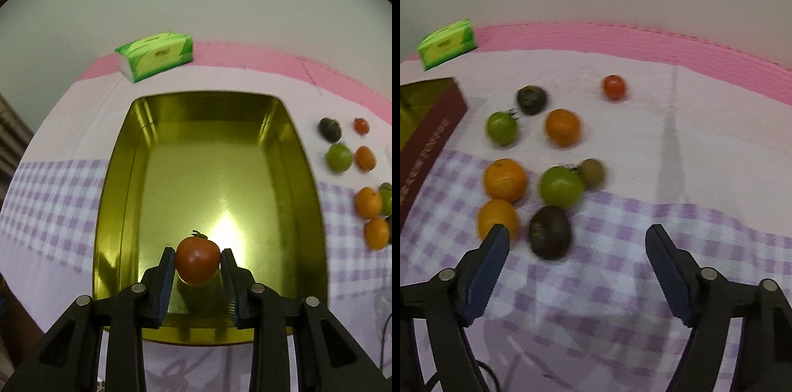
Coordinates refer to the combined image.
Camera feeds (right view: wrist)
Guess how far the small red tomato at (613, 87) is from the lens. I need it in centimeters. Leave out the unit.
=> 26.0
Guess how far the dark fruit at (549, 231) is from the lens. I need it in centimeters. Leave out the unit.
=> 15.6
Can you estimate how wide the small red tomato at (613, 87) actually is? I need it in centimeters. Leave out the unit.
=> 2.8
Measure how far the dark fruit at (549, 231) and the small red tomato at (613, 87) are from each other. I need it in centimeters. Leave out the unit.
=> 18.4
